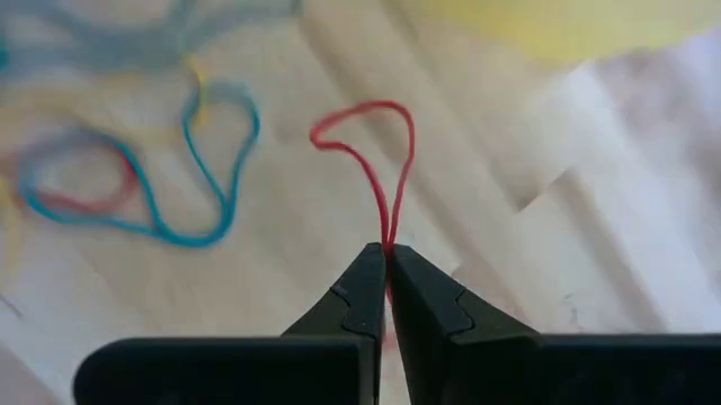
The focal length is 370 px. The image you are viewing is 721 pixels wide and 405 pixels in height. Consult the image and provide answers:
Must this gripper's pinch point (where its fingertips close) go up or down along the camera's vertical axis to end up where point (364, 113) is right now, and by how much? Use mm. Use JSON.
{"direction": "up", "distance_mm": 61}

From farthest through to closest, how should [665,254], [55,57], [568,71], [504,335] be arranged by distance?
[665,254] → [568,71] → [55,57] → [504,335]

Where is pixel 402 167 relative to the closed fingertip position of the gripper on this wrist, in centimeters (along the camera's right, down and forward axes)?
(1.1, -3.6, 7.7)

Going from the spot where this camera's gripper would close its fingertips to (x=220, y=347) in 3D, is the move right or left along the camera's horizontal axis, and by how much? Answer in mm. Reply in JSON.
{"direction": "left", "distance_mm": 24}

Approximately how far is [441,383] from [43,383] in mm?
175

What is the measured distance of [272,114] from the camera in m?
0.169

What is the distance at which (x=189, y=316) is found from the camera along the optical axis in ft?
0.538

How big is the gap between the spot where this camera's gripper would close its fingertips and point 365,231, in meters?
0.074

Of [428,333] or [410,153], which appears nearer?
[428,333]

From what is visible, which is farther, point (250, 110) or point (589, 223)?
point (589, 223)

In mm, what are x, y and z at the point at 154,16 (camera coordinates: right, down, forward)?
(-87, -79, 155)

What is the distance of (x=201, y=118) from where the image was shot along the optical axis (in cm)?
16.2

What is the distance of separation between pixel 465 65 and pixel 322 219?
4.32 inches

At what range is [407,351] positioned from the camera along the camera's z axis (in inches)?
3.41

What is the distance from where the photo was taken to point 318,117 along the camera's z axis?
174mm

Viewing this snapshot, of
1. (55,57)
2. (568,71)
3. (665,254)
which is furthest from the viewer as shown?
(665,254)

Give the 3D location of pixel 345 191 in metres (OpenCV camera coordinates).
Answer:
(-0.007, -0.004, 0.179)

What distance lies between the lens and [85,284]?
0.153 meters

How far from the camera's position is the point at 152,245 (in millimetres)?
159

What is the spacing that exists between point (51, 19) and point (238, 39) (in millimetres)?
72

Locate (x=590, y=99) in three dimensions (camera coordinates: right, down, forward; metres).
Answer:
(0.135, -0.059, 0.212)

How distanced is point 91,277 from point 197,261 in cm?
4.2

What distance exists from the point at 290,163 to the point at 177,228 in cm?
5.7

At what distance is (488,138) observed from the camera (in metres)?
0.197

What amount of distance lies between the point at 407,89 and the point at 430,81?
0.045 feet

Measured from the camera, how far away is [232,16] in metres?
0.163

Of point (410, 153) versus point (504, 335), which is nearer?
point (504, 335)
